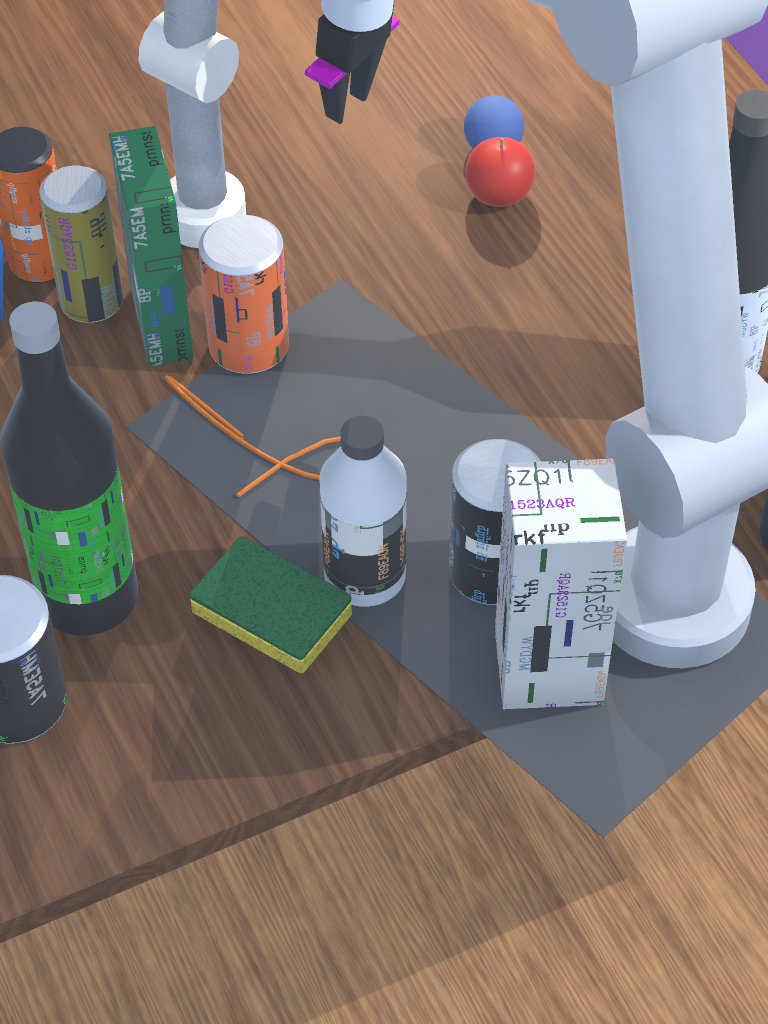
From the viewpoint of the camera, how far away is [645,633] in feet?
4.96

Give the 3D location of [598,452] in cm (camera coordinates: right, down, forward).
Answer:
(17.0, -4.7, 165.9)

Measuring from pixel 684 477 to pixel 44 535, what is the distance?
0.44 meters

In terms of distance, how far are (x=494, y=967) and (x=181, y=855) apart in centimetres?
78.5

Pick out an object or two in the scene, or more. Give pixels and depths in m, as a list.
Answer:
- can [244,293]: 1.632 m
- box [152,244]: 1.611 m

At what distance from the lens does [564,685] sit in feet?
4.89

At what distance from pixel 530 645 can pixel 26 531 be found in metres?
0.36

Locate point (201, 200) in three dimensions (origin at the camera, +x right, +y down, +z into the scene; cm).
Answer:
(-15.4, -26.3, 177.1)

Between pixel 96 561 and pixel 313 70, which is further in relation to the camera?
pixel 313 70

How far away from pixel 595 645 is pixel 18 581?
0.40 m

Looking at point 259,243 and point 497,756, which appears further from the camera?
point 497,756

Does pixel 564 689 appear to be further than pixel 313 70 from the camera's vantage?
No

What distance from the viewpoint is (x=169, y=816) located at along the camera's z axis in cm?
146.0

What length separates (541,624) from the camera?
142.8cm

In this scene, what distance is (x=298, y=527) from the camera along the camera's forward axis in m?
1.61

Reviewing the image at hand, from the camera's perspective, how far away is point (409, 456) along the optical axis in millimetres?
1656

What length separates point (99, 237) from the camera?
5.494ft

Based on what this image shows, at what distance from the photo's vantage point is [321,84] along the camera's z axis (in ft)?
5.29
